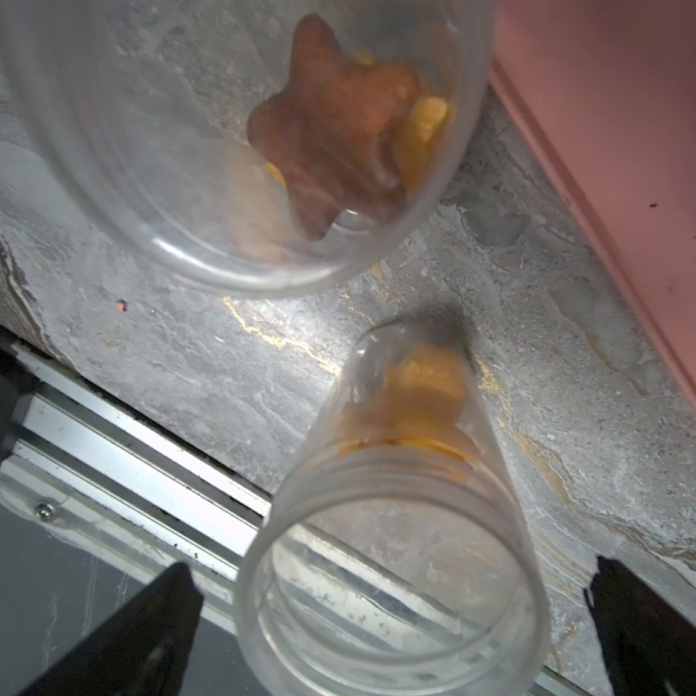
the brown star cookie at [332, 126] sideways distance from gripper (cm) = 1.8 left
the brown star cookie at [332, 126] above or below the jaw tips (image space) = above
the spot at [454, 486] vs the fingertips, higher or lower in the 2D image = higher
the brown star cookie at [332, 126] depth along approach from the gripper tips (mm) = 53
